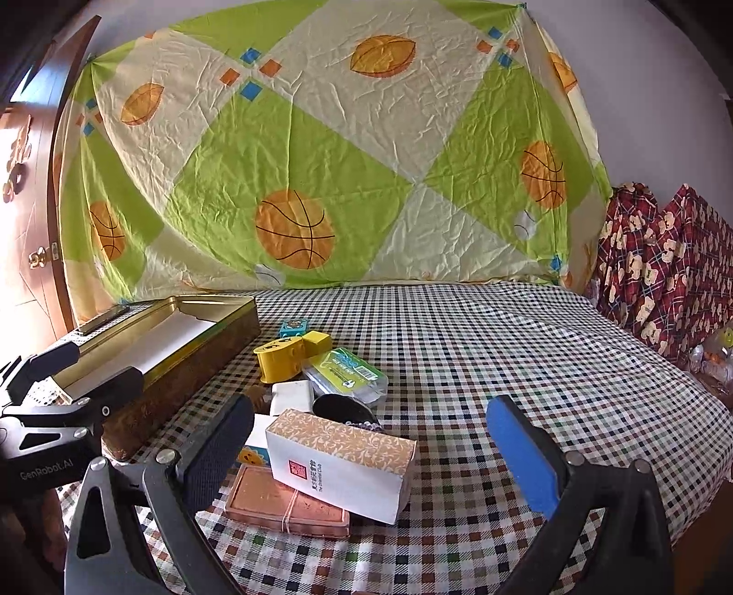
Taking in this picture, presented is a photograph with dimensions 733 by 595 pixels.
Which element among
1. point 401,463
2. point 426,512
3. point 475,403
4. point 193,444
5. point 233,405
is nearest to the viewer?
point 193,444

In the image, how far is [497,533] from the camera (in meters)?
0.116

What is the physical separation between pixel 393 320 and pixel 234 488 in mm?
325

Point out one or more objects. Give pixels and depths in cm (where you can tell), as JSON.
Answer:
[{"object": "small yellow cube", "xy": [316, 341], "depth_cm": 29.9}, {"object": "green-labelled clear packet", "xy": [346, 371]}, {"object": "small white block", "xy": [290, 396], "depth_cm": 22.2}, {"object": "flat pinkish-brown case", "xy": [284, 501], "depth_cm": 13.1}, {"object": "teal cube", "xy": [293, 326], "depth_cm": 33.5}]

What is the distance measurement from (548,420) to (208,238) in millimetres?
637

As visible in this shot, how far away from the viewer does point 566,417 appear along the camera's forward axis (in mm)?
199

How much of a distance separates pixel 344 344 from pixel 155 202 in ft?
1.778

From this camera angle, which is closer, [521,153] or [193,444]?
[193,444]

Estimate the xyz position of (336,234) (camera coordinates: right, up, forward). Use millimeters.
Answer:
(-65, 154, 519)

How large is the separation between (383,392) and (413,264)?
0.365m

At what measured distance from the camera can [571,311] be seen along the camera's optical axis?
0.438m

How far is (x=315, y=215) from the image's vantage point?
503 millimetres

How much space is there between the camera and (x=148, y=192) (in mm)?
441

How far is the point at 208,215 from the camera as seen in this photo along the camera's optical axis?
18.94 inches

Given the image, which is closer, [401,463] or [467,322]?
[401,463]

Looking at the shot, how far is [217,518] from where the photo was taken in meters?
0.124

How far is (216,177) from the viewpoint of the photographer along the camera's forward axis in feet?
1.483

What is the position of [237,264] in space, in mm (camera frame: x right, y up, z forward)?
(-280, 107, 541)
